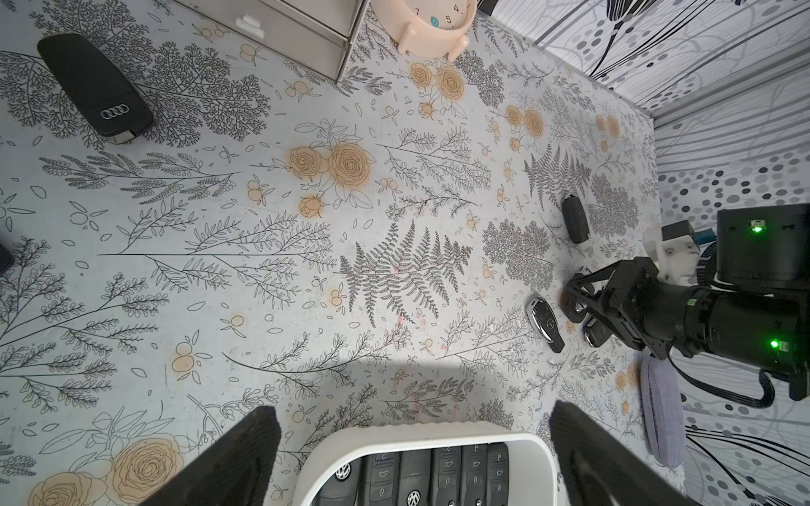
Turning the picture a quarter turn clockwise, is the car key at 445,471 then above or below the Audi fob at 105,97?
below
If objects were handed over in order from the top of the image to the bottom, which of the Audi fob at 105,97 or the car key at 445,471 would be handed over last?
the car key
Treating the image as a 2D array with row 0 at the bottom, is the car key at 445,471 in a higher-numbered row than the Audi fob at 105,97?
no
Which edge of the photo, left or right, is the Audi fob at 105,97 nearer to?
left
